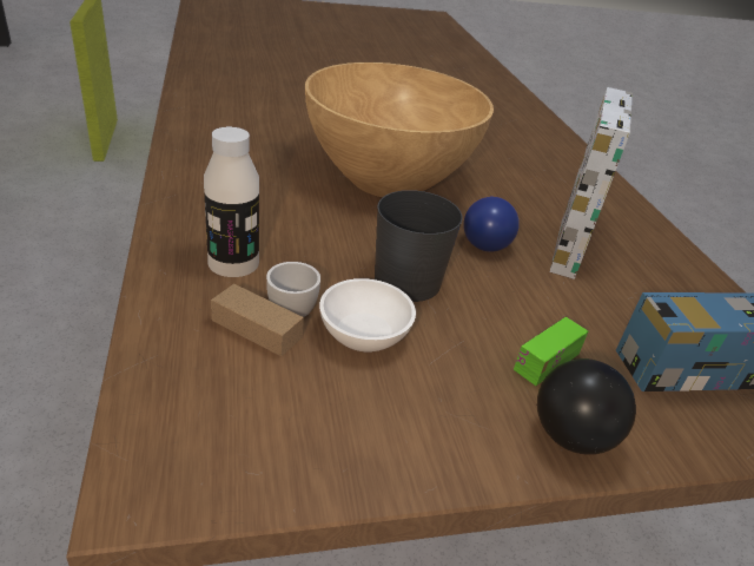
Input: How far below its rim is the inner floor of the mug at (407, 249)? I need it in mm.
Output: Roughly 73 millimetres
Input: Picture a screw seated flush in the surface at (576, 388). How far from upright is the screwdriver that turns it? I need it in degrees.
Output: Roughly 37 degrees
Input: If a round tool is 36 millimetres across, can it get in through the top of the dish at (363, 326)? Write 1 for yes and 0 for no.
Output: 1
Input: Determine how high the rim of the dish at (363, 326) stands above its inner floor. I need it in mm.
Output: Roughly 25 millimetres
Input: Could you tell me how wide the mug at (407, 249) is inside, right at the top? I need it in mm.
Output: Roughly 73 millimetres
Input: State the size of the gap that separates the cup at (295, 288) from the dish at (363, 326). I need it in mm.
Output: Roughly 7 millimetres
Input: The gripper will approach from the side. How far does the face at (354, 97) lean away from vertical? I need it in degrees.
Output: Roughly 22 degrees
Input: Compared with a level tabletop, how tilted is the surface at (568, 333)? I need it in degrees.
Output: Roughly 0 degrees
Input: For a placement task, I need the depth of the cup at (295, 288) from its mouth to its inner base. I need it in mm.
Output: Roughly 29 millimetres
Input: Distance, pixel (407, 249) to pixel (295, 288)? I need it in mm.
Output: Roughly 106 millimetres
